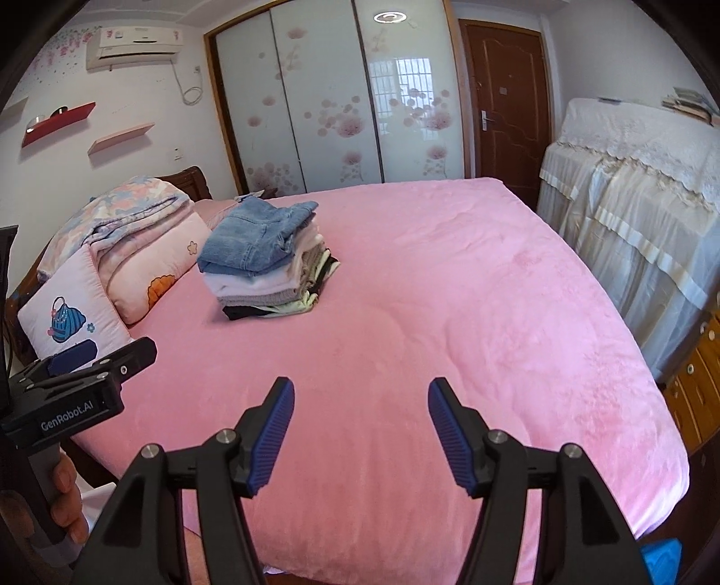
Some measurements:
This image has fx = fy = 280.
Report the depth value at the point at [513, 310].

about 0.53 meters

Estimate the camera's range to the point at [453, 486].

about 0.29 meters

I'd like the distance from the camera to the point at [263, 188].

about 2.28 meters

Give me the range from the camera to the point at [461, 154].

about 1.80 meters

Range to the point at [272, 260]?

about 0.57 meters

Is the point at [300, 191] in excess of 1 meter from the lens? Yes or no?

yes

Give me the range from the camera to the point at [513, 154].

about 2.12 meters

